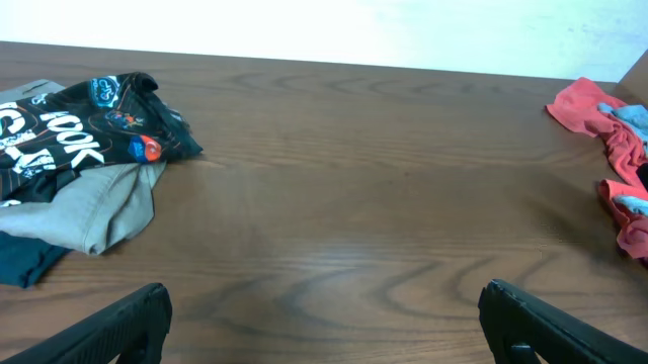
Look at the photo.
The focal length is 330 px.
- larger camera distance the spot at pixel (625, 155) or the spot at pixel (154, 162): The spot at pixel (625, 155)
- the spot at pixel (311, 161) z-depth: 53.4 centimeters
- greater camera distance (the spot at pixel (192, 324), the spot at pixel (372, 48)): The spot at pixel (372, 48)
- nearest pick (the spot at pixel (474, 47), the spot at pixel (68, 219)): The spot at pixel (68, 219)
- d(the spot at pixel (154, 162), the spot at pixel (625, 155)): 84.6 centimeters
